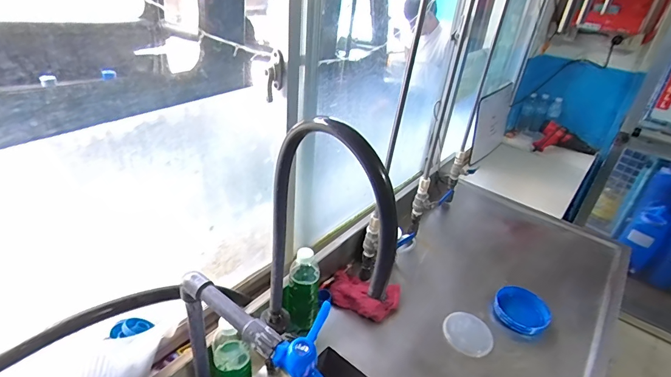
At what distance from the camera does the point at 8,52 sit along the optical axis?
42.1cm

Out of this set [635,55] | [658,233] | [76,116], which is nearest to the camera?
[76,116]

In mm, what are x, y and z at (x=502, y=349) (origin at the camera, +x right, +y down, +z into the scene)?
(364, 352, 840)

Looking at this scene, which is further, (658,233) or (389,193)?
(658,233)

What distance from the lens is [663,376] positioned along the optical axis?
5.507 feet

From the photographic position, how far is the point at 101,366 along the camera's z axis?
532 millimetres

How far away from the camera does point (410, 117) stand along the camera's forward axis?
121.2 centimetres

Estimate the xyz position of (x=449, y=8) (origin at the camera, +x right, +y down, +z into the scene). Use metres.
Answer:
(0.572, -0.904, 1.931)

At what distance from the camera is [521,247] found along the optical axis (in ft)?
3.776

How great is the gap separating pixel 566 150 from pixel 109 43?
181.3cm

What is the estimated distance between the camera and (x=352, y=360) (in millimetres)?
786

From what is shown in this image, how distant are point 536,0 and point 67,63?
1.801m

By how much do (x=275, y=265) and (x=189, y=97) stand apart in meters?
0.299

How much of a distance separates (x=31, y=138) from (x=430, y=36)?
89.64 inches

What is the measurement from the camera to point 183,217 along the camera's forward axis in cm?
73.6

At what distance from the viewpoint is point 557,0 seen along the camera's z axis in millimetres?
1717

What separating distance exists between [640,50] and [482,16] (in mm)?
676

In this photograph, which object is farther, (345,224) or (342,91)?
(345,224)

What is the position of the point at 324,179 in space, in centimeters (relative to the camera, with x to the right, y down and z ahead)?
(-2.6, -2.1, 93.3)

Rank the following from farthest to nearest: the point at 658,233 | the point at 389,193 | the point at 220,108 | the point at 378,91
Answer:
the point at 658,233 > the point at 378,91 > the point at 220,108 > the point at 389,193

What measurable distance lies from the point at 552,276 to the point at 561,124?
46.67 inches

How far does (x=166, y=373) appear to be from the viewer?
24.88 inches

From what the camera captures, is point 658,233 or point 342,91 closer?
point 342,91
